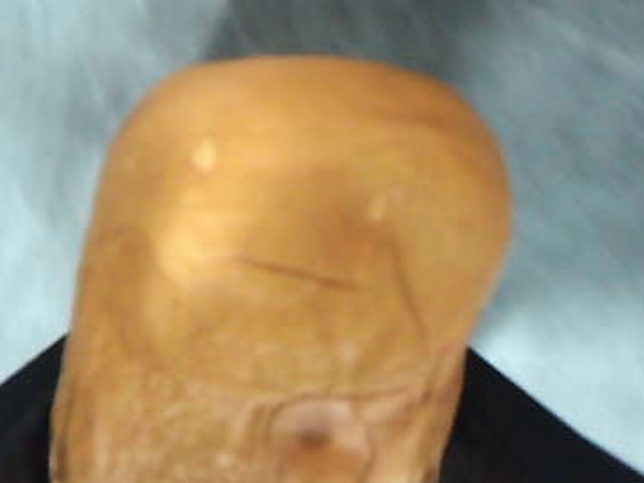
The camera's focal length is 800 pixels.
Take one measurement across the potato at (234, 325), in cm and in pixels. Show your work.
Physical span ≈ 4.2 cm
Opposite edges: (75, 294), (463, 370)
Apparent span = sqrt((463 - 75)^2 + (370 - 294)^2) = 395 px
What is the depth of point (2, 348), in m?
0.145
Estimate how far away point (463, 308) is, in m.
0.082
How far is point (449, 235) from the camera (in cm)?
8.0
